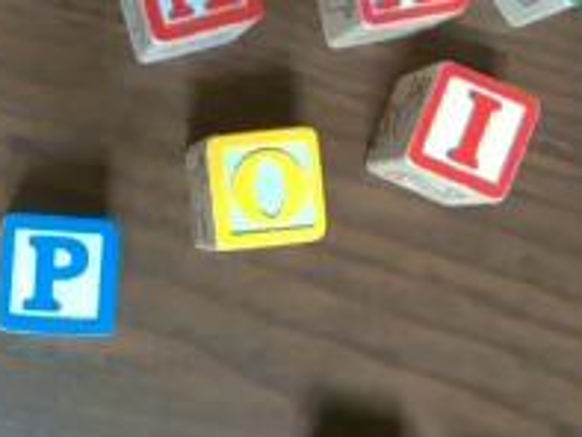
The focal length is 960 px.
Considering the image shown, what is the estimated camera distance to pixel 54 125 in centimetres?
26.8

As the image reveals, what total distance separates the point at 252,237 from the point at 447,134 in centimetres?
5.9

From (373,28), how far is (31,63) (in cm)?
9.4

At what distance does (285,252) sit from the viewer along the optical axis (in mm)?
288

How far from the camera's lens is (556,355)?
0.312m

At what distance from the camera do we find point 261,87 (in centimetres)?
28.6

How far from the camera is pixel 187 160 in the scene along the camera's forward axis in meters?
0.273

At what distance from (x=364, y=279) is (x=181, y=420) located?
2.68 inches

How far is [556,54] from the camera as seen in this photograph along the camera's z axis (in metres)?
0.314

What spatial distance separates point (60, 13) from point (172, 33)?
0.042m

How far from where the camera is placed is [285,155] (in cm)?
25.7

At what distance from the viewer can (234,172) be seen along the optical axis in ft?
0.830

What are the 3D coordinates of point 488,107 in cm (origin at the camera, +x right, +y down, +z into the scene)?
(5.0, -2.9, 27.4)

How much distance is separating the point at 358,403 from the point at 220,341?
46mm

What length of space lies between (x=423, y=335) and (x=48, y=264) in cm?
11.9

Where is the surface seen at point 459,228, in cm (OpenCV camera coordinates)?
(4.7, 0.3, 30.4)

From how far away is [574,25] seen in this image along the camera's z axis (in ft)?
1.035

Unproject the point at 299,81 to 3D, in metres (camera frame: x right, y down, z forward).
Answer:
(0.001, -0.040, 0.290)
